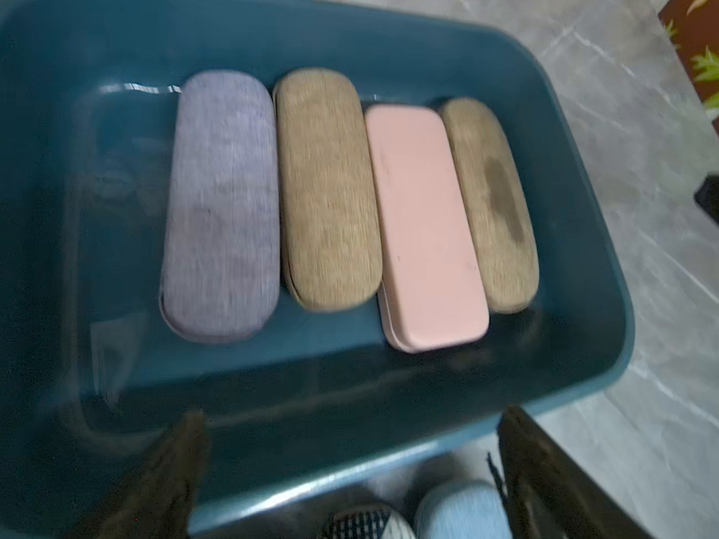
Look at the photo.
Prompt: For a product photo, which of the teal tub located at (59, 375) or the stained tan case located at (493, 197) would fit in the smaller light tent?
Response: the stained tan case

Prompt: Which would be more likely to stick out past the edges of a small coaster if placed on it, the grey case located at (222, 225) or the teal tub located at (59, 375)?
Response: the teal tub

